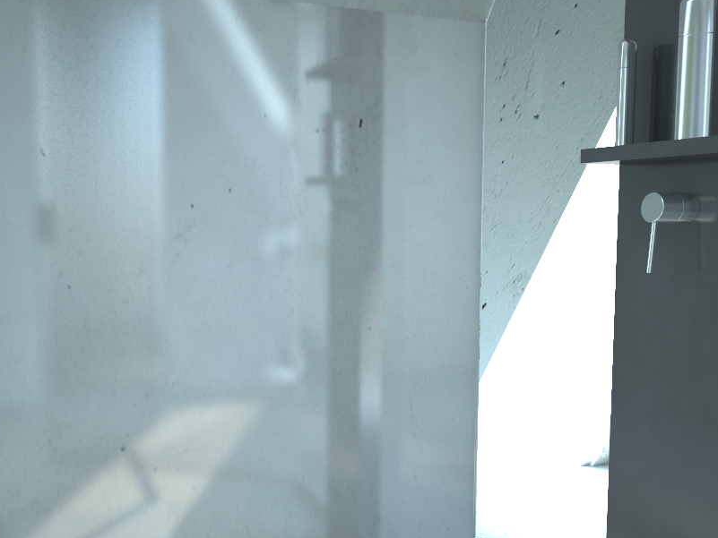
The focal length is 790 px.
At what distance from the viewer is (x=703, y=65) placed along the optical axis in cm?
97

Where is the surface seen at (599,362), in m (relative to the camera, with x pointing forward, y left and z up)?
(1.31, -0.40, -0.16)

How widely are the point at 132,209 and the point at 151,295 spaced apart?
15 centimetres

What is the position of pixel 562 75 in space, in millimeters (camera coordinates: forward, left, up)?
(1382, -352, 335)

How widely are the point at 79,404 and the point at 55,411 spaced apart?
40 millimetres

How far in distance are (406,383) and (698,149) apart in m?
0.82

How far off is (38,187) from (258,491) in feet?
2.21

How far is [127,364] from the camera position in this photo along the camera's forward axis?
4.55 feet

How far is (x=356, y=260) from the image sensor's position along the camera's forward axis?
1540 mm

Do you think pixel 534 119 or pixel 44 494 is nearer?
pixel 44 494

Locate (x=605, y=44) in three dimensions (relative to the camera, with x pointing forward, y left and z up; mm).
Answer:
(1280, -395, 360)

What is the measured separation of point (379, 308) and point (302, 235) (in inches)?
8.5

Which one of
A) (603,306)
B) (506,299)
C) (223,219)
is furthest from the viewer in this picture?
(506,299)

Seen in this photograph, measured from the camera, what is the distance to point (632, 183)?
114 centimetres

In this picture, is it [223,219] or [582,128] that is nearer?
[582,128]

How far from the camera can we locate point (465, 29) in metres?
1.60

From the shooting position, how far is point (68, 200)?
4.37ft

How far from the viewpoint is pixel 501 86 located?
1558mm

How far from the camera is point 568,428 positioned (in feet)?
4.55

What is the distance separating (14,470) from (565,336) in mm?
965

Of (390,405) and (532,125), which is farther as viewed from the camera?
(390,405)

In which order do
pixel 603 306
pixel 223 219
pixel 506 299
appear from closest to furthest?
pixel 603 306, pixel 223 219, pixel 506 299

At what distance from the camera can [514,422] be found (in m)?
1.54
